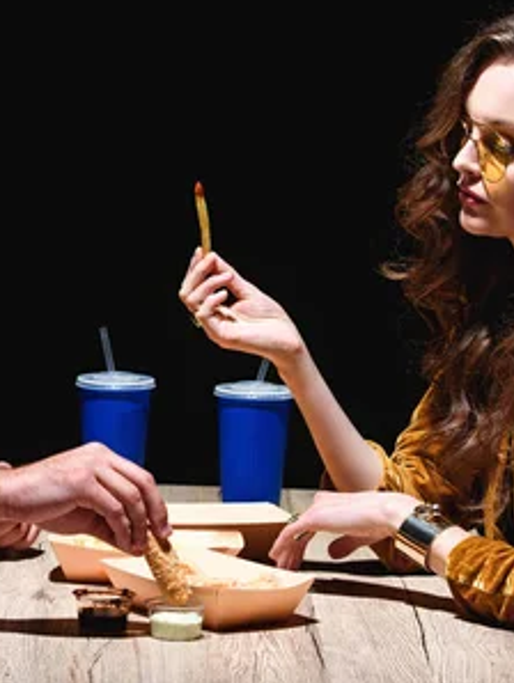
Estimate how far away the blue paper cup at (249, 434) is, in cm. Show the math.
Endpoints: (254, 380), (249, 502)
Physical span ≈ 21.9 cm
Span in the image = √((254 − 249)² + (502 − 380)²) = 122 px
Focal length ≈ 1580 px
Distance = focal length × physical span / span in the image = 1580 × 21.9 / 122 = 283.6 cm
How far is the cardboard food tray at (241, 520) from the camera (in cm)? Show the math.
Endpoints: (168, 517), (291, 520)
Physical span ≈ 19.2 cm
Span in the image = √((291 − 168)² + (520 − 517)²) = 123 px
Distance = focal length × physical span / span in the image = 1580 × 19.2 / 123 = 246.6 cm
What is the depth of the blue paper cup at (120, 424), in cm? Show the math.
Endpoints: (136, 373), (136, 465)
Physical span ≈ 15.8 cm
Span in the image = 465 − 373 = 92 px
Distance = focal length × physical span / span in the image = 1580 × 15.8 / 92 = 271.3 cm
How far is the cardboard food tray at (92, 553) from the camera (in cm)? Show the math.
Endpoints: (49, 550), (245, 543)
Physical span ≈ 28.8 cm
Span in the image = √((245 − 49)² + (550 − 543)²) = 196 px
Distance = focal length × physical span / span in the image = 1580 × 28.8 / 196 = 232.2 cm
